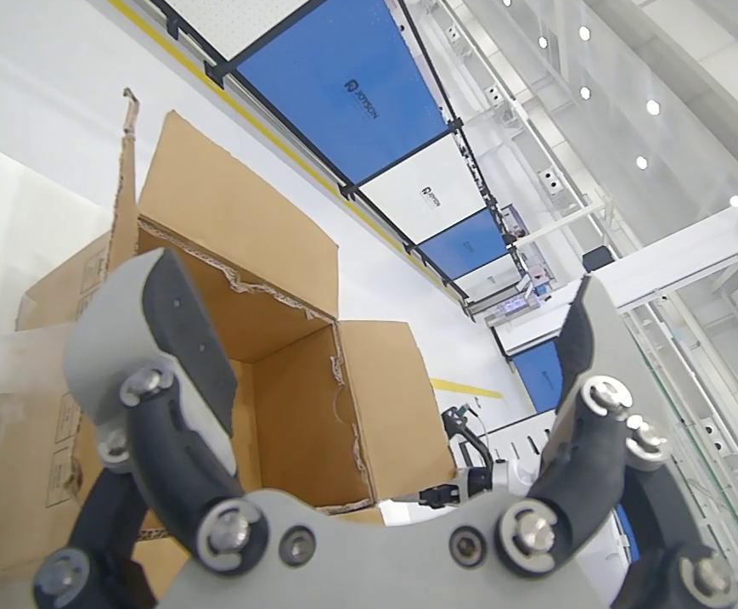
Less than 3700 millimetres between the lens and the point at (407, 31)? yes
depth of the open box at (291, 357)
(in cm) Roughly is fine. It's about 60 centimetres away.
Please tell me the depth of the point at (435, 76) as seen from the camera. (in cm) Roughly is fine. That's 260 centimetres.
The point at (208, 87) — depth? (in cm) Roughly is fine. Close to 206 centimetres.
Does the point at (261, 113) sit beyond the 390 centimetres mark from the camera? no
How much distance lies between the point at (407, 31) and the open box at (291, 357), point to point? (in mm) The distance is about 2426 millimetres.
